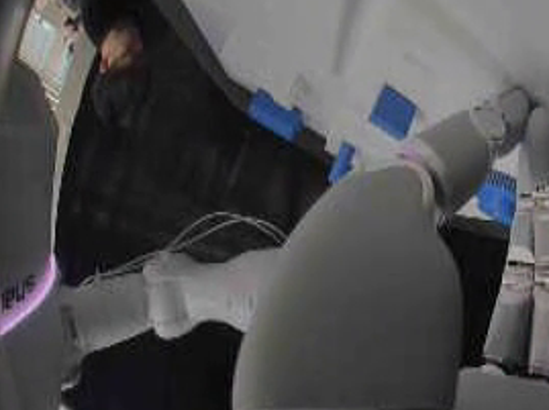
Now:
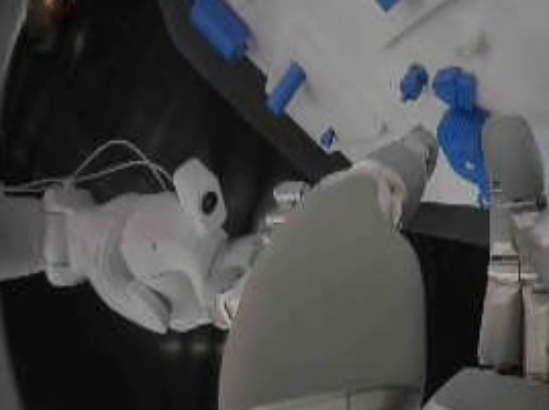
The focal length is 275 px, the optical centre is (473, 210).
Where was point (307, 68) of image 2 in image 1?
[357, 146]
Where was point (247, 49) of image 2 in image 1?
[305, 126]
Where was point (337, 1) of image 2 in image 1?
[366, 108]
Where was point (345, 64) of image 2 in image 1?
[386, 142]
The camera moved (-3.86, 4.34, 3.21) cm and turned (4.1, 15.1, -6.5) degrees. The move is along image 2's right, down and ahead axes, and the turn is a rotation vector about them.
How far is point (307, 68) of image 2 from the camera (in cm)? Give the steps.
In image 1: (357, 146)
Lens distortion: too large to triangulate
Depth ≈ 19.8 cm
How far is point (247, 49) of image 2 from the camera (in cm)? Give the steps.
In image 1: (305, 126)
Lens distortion: too large to triangulate
Depth ≈ 23.1 cm
